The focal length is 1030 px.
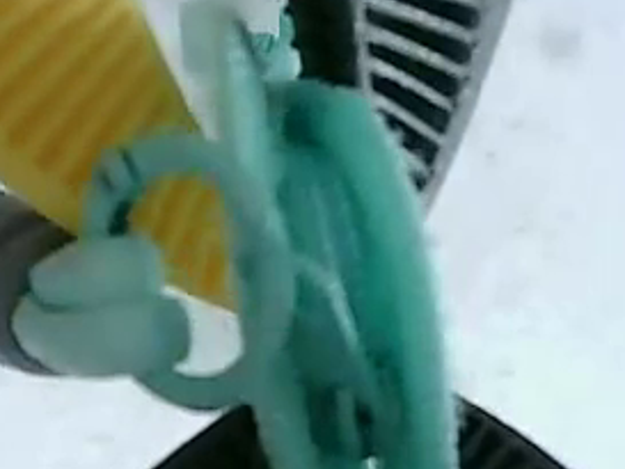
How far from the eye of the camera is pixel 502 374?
355 mm

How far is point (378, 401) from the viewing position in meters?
0.12

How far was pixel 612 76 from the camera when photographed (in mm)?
369

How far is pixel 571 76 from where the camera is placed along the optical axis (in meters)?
0.36

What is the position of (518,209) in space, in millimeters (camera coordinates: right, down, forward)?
(71, -9, 352)

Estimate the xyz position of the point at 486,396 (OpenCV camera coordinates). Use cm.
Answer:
(6.0, 5.6, 35.2)

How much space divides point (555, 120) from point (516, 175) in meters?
0.03

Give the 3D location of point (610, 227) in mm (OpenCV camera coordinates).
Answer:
(110, -3, 375)

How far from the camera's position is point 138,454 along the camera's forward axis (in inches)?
11.38

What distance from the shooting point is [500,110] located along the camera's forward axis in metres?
0.34

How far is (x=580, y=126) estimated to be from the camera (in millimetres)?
363

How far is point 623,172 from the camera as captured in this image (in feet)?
1.23

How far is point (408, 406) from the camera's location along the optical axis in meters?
0.12
